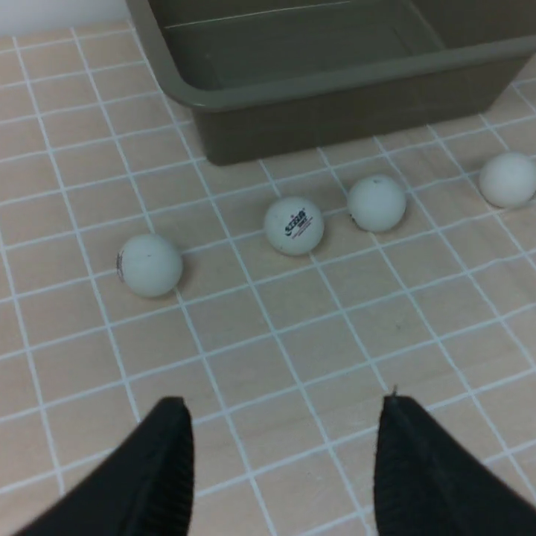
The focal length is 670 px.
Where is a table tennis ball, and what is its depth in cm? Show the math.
Pixel: (295, 217)
Endpoints: (264, 226), (323, 226)
Span in the image = 323 - 264 = 59 px
Physical span: about 3.8 cm
Distance from the camera = focal length * physical span / span in the image = 670 * 3.8 / 59 = 43.2 cm
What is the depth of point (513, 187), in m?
0.470
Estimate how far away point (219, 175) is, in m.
0.494
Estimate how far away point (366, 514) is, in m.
0.364
